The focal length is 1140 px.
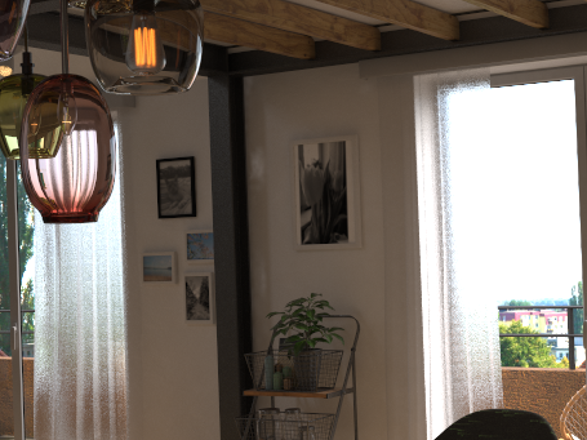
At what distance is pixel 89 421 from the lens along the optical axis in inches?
267

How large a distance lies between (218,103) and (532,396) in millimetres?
2224

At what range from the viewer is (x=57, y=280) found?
6831 millimetres

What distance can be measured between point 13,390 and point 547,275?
129 inches

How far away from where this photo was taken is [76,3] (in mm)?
2114

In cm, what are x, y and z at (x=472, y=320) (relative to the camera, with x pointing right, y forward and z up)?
(85, 535, -48)

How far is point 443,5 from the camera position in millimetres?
5128

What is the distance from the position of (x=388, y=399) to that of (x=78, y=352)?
2.06 meters

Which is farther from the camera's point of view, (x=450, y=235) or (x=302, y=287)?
(x=302, y=287)

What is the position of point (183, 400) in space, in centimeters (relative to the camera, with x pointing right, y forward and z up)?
(-60, 646, -100)

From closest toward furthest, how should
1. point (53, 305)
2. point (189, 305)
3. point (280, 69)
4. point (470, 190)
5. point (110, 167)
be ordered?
point (110, 167)
point (470, 190)
point (280, 69)
point (189, 305)
point (53, 305)

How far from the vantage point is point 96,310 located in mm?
6742

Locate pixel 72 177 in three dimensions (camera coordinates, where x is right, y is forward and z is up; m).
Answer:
(-0.33, 1.78, 0.06)

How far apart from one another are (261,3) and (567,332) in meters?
2.13

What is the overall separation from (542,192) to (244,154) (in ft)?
5.35

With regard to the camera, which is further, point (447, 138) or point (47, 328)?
point (47, 328)

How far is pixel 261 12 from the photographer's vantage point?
189 inches

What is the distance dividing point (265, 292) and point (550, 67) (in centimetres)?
192

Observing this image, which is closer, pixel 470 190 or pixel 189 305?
pixel 470 190

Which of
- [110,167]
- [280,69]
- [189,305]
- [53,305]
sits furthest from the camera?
[53,305]

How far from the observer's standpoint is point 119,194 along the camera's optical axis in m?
6.70

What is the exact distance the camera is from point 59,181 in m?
1.77

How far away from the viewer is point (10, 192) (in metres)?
6.92
